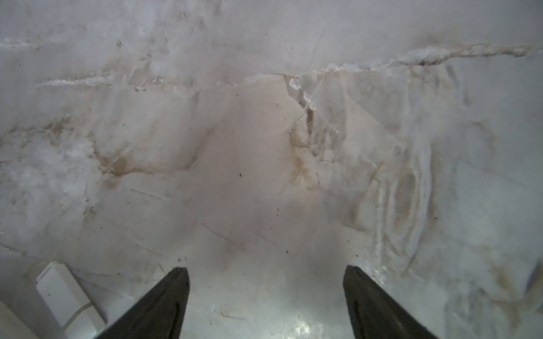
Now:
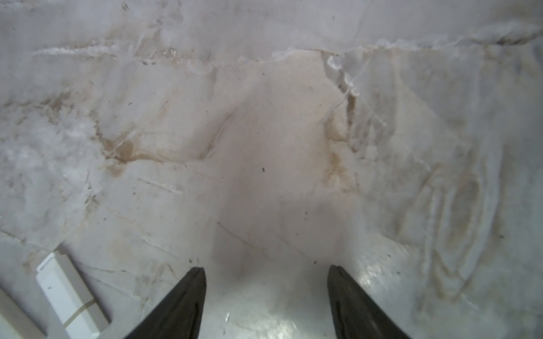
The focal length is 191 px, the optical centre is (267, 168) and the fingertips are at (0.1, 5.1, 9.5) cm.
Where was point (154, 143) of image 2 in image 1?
[145, 158]
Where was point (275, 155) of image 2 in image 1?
[249, 162]
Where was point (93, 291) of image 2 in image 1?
[90, 294]
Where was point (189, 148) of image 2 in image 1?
[176, 160]
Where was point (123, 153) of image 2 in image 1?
[118, 167]
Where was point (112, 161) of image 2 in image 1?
[108, 175]
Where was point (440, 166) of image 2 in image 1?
[384, 163]
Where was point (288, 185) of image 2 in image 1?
[261, 187]
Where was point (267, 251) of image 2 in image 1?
[246, 245]
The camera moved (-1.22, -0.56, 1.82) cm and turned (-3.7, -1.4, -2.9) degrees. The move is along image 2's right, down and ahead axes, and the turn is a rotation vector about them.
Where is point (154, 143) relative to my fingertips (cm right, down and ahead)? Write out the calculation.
In image 1: (145, 158)
Lens distortion: small
Corrected for the turn = (145, 158) rotated by (3.7, 1.4, 2.9) degrees = (152, 140)
Parallax in y = 140 − 143 = -3 px, too small to triangulate
Depth by eye ≈ 11.6 cm
Right of the camera = (x − centre x) × depth / focal length = (154 − 267) × 11.6 / 191 = -6.9 cm
Down from the camera = (y − centre y) × depth / focal length = (143 − 168) × 11.6 / 191 = -1.5 cm
Offset = (right, down, depth) − fingertips = (-6.9, -1.5, 11.6) − (0.1, 5.1, 9.5) = (-7.0, -6.6, 2.1) cm
Between the fingers? no
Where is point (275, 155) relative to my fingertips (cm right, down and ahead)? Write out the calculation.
In image 1: (249, 162)
Lens distortion: small
Corrected for the turn = (249, 162) rotated by (3.7, 1.4, 2.9) degrees = (254, 149)
Parallax in x = 254 − 275 = -21 px
Pixels from centre = 254 − 267 = -13 px
Depth = (focal length × move right − pixels from centre × move ahead) / parallax = (191 × (-1.22) − (-13) × 1.82) / (-21) = (-233.02 − (-23.66)) / (-21) = -209.36 / (-21) = 10.0 cm
Right of the camera = (x − centre x) × depth / focal length = (275 − 267) × 10.0 / 191 = 0.4 cm
Down from the camera = (y − centre y) × depth / focal length = (155 − 168) × 10.0 / 191 = -0.7 cm
Offset = (right, down, depth) − fingertips = (0.4, -0.7, 10.0) − (0.1, 5.1, 9.5) = (0.3, -5.8, 0.5) cm
Between the fingers? no
